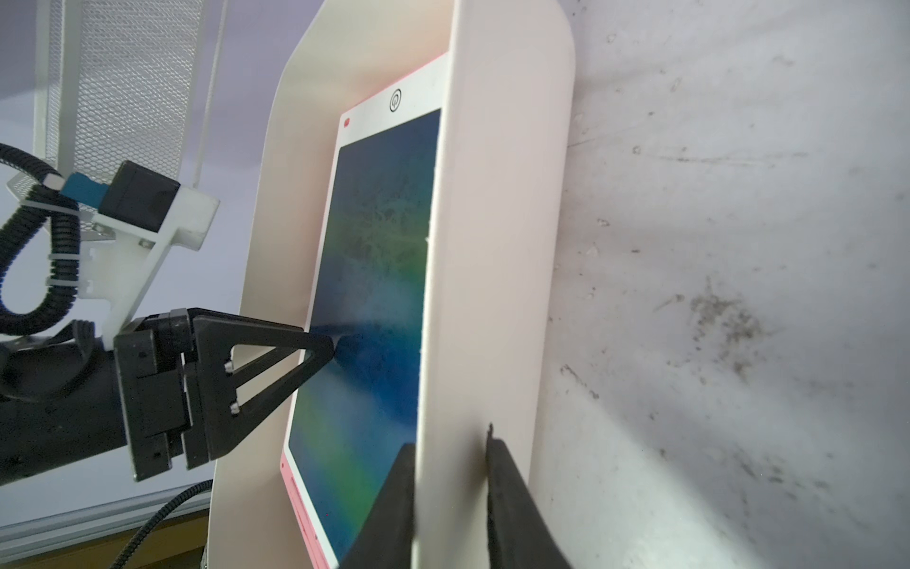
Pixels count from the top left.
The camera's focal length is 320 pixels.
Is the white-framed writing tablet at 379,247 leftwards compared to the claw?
Yes

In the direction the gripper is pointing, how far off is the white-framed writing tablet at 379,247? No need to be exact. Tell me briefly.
The white-framed writing tablet at 379,247 is 11 centimeters ahead.

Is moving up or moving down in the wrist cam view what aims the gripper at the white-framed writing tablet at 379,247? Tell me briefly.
Needs to go up.

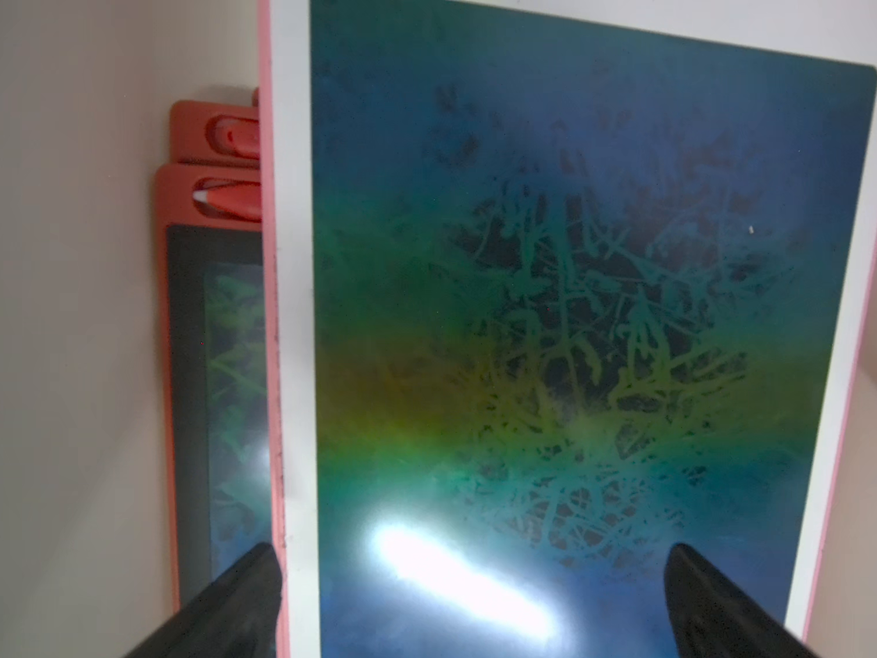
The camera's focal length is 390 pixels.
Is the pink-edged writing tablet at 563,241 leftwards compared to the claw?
No

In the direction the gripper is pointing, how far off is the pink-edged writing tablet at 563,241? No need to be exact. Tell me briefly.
The pink-edged writing tablet at 563,241 is 5 centimeters ahead.

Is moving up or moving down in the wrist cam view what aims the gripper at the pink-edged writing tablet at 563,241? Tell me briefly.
Needs to go up.

